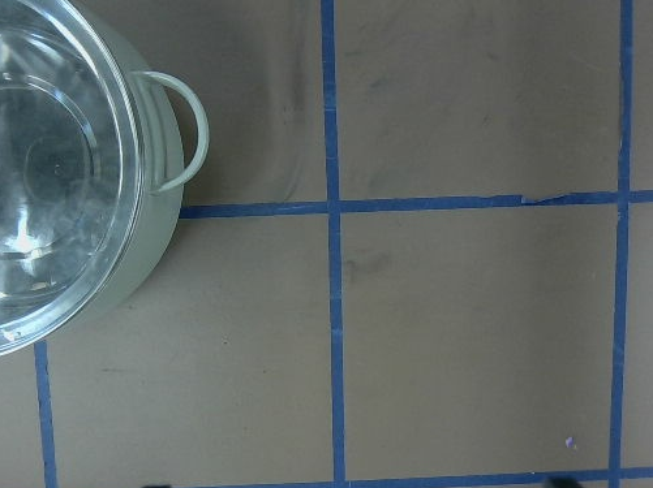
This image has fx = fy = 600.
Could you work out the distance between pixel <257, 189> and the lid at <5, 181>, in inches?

Roughly 7.1 inches

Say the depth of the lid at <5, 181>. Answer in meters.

Roughly 0.372 meters

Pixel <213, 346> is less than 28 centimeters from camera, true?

Nope

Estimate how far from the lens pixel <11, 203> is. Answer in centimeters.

Roughly 37.2 centimeters

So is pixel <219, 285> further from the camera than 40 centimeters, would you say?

Yep

